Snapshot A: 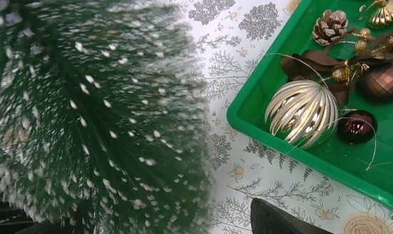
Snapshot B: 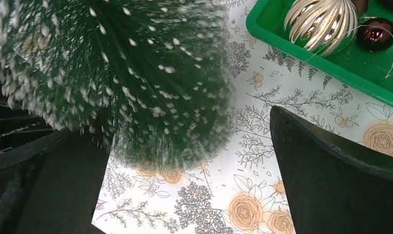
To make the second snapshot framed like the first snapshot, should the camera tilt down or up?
Up

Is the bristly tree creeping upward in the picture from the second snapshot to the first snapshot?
No

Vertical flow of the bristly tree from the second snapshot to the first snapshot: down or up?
Down

